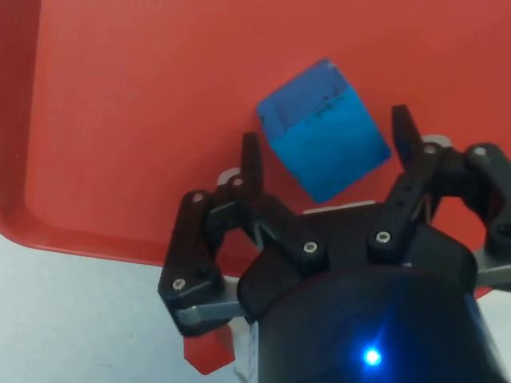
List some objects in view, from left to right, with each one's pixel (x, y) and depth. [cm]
1. red tray: [112, 111]; 26.9 cm
2. red block: [209, 353]; 34.8 cm
3. blue cube: [318, 125]; 23.7 cm

